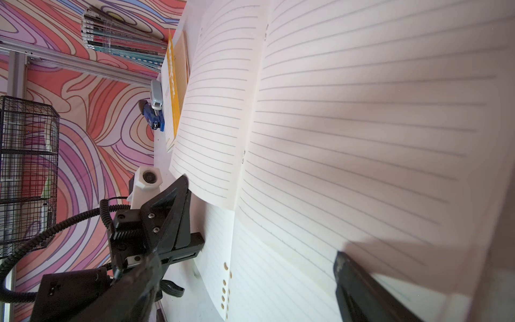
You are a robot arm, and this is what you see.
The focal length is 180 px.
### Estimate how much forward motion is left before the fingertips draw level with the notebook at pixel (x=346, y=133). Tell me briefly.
30mm.

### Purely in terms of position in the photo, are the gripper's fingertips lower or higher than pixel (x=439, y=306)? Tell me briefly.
The gripper's fingertips are higher in the photo.

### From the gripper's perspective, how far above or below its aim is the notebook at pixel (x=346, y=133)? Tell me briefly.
57mm up in the tool frame.

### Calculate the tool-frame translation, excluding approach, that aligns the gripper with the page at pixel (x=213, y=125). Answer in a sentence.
The move is 41mm left and 32mm up.

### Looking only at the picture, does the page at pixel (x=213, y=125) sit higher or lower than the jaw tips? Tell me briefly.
The page at pixel (x=213, y=125) is higher in the picture.

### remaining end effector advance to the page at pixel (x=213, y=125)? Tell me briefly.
The page at pixel (x=213, y=125): 128mm.

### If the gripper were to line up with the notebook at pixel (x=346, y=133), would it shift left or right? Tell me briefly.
Right.

